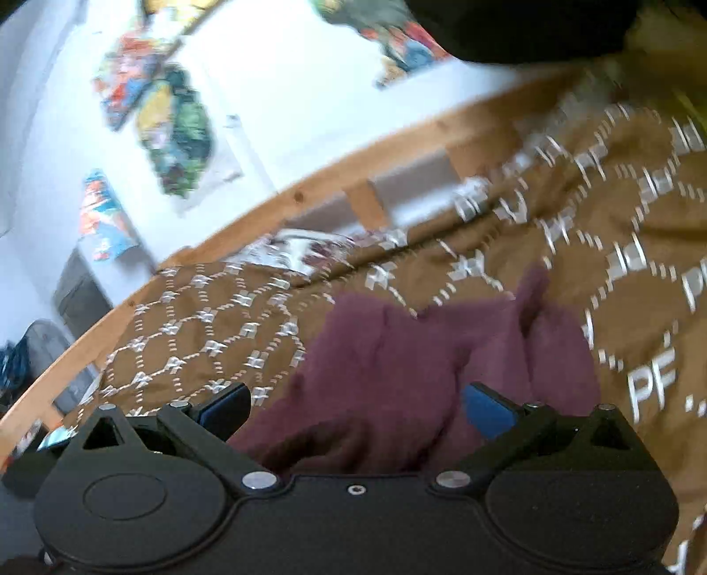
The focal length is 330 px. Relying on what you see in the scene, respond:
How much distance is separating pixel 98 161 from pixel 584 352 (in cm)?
122.8

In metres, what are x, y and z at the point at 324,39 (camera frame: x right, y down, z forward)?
(-0.061, -0.483, 0.456)

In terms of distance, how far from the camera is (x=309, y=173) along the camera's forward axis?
2.014 ft

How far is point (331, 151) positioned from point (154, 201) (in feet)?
1.78

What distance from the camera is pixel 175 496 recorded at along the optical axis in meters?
0.04

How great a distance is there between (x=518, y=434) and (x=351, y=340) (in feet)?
0.69

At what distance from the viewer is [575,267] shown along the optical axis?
0.21 m

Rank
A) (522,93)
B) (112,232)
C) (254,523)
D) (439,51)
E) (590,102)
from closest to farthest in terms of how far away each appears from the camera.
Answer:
1. (254,523)
2. (590,102)
3. (522,93)
4. (439,51)
5. (112,232)

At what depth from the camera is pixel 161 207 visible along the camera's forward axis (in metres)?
0.76

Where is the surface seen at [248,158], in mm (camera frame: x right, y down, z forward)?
(-231, -313, 629)

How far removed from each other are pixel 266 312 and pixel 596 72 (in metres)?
0.58

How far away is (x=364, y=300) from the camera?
0.31m

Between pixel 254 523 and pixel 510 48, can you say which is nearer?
pixel 254 523

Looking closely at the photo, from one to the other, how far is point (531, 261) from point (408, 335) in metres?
0.13

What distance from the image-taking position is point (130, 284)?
997 millimetres

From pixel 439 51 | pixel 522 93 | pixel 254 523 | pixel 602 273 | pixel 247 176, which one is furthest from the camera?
pixel 247 176

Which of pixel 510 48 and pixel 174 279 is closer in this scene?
pixel 510 48

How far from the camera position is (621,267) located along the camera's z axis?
178mm

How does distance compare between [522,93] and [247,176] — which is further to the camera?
[247,176]

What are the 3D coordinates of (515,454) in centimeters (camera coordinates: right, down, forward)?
(3.5, 3.3, 6.2)

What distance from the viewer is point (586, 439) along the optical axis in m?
0.06

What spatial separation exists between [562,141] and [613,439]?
0.893 ft

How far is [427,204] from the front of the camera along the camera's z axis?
55.2cm
